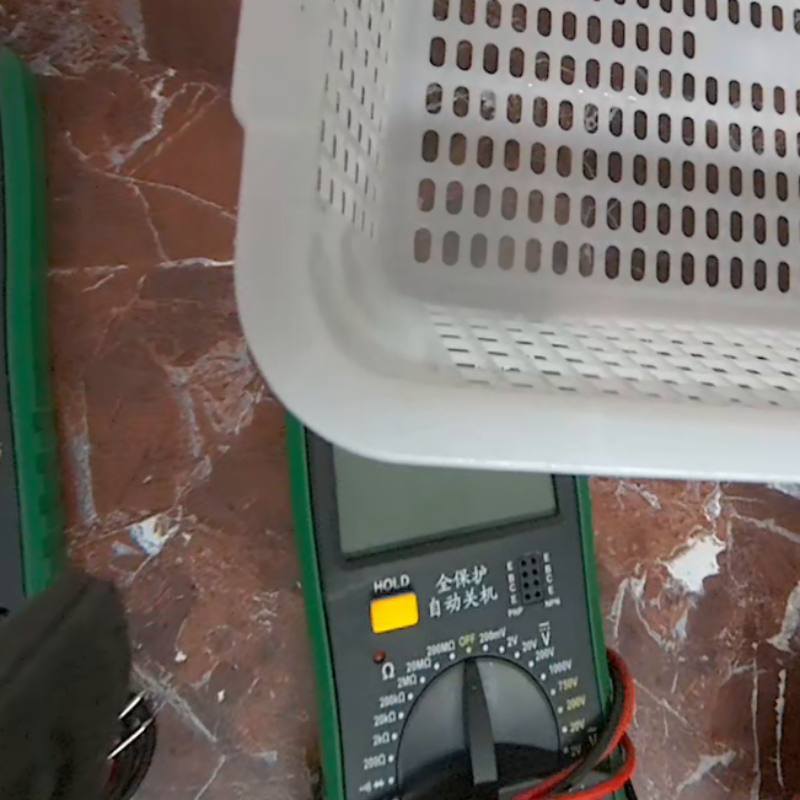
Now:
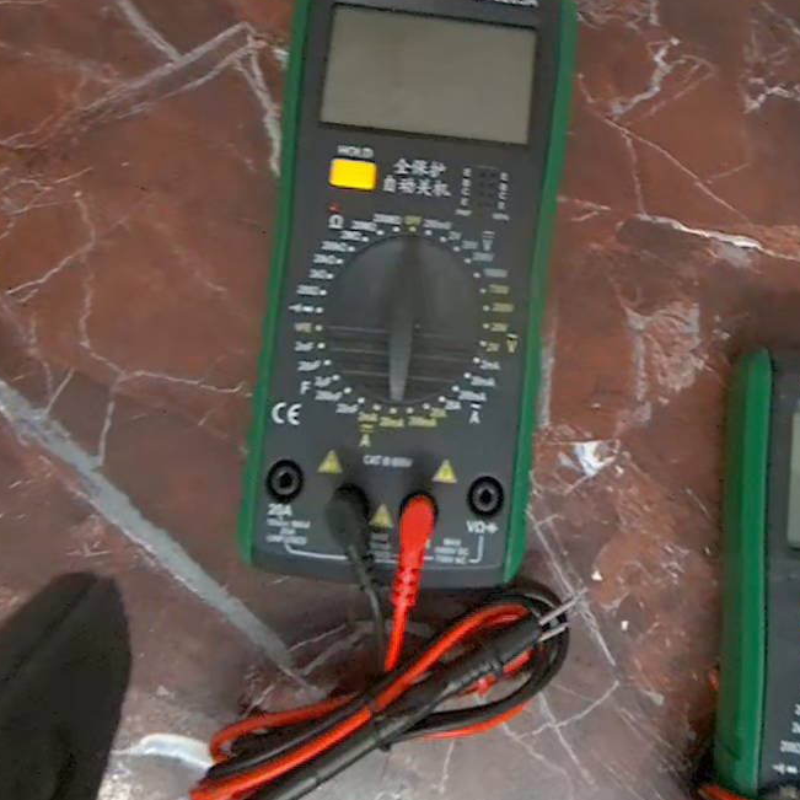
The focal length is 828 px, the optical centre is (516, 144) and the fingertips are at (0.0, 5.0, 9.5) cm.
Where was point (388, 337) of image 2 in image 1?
out of view
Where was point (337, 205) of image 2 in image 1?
out of view
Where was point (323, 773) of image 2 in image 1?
out of view
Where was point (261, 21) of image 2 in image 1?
out of view
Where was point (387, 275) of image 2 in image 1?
out of view
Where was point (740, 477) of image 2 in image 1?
[294, 503]
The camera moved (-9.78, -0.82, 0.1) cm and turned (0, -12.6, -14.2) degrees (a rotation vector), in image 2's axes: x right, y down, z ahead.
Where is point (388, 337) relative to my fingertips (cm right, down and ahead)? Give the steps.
Match in image 1: out of view, so can't triangulate
Depth ≈ 23.5 cm
Right of the camera ≈ -3.6 cm
Down from the camera ≈ 5.1 cm
From the fingertips = (right, down, depth) − fingertips = (-3.6, 5.1, 23.5) − (0.0, 5.0, 9.5) = (-3.6, 0.1, 14.0) cm
Between the fingers? no
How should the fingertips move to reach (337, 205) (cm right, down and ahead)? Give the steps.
Match in image 1: out of view, so can't triangulate
Depth ≈ 23.9 cm
Right of the camera ≈ -5.2 cm
Down from the camera ≈ 1.6 cm
From the fingertips = (right, down, depth) − fingertips = (-5.2, 1.6, 23.9) − (0.0, 5.0, 9.5) = (-5.2, -3.4, 14.4) cm
Between the fingers? no
